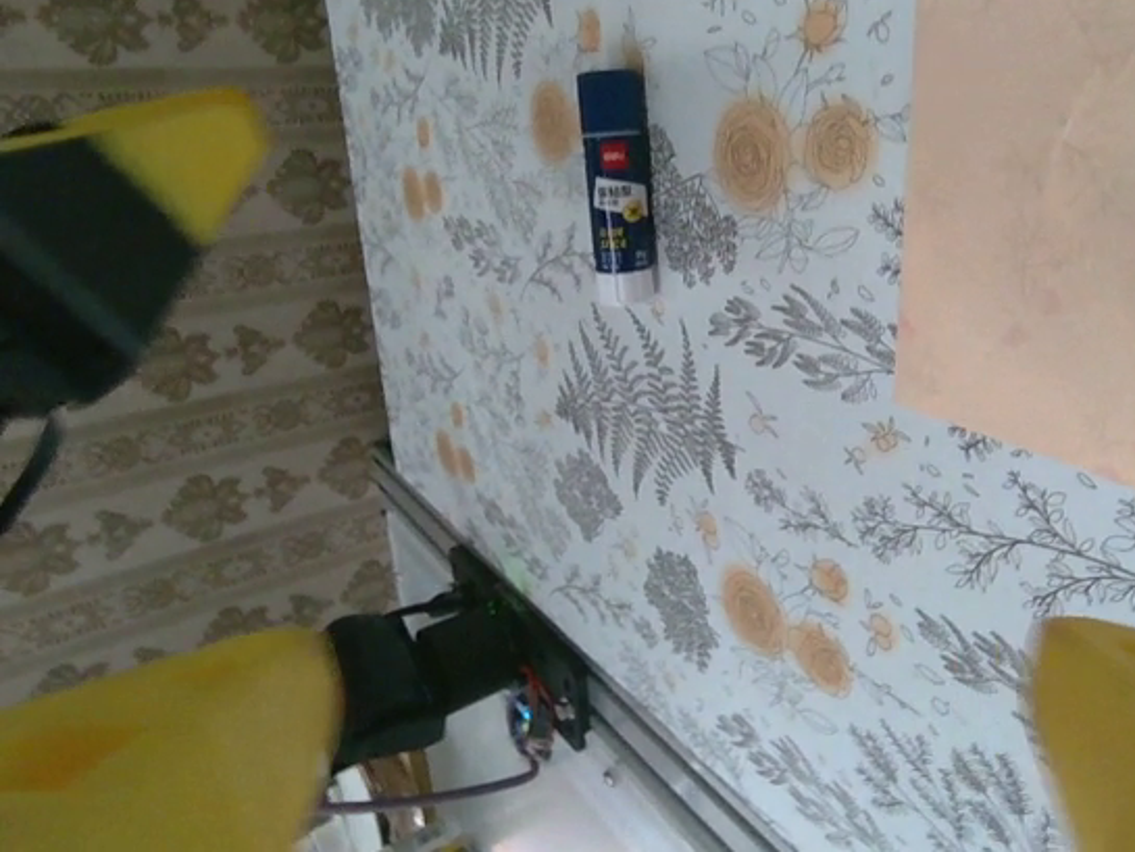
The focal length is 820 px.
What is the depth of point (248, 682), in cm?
7.6
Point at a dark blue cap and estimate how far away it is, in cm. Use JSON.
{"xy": [613, 107], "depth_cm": 33.0}
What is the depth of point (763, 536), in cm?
33.8
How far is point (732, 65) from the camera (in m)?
0.29
